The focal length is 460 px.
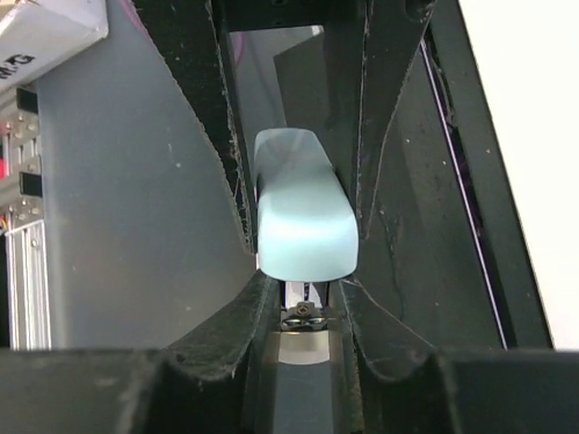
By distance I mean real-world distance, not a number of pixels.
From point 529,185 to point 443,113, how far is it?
86 millimetres

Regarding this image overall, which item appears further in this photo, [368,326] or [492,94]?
[492,94]

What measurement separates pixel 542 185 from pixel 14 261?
2.070ft

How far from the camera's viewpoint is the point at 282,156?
165 mm

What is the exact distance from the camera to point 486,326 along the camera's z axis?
314mm

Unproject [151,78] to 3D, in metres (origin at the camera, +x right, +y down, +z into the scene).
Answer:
(-0.156, -0.158, 0.526)

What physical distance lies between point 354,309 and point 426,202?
0.870ft

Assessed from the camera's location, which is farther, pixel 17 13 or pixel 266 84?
pixel 17 13

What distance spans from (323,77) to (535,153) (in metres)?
0.190

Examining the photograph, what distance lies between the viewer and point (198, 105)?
11.6 centimetres

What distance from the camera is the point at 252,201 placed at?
14.0 centimetres

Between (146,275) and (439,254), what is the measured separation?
0.309m

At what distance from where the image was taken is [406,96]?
367 mm

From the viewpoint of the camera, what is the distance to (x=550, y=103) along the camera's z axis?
12.16 inches

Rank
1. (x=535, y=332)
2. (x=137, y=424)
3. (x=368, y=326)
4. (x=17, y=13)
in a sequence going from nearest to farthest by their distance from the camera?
(x=137, y=424) → (x=368, y=326) → (x=535, y=332) → (x=17, y=13)

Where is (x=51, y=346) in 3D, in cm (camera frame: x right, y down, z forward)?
(-28.7, 15.6, 56.4)

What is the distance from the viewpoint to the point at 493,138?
32.9cm

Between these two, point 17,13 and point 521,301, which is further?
point 17,13

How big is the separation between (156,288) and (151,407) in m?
0.474

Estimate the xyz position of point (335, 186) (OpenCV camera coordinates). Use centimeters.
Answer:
(1.5, -1.0, 14.4)

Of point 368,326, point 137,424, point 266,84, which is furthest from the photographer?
point 266,84

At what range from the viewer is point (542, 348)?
0.297 m

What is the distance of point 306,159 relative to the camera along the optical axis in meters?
0.163
